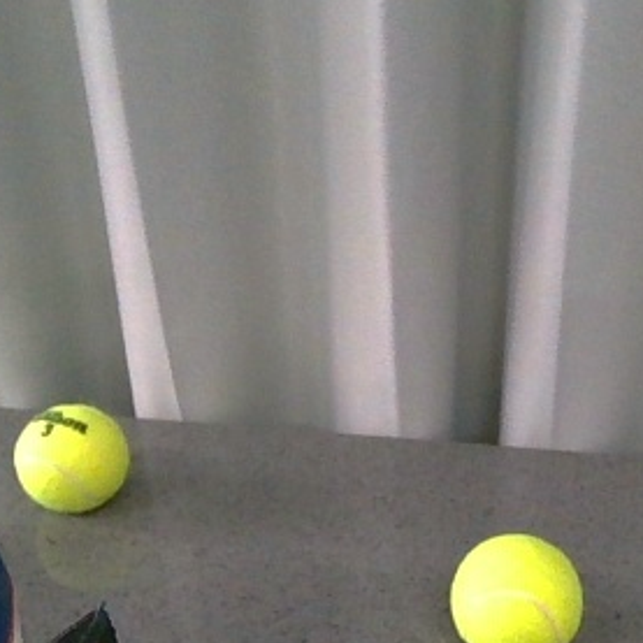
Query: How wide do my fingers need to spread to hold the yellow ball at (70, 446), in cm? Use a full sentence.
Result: The yellow ball at (70, 446) is approximately 6.8 cm in width.
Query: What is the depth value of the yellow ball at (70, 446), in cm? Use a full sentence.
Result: Relative to the camera, the yellow ball at (70, 446) sits at a depth of 56.5 cm.
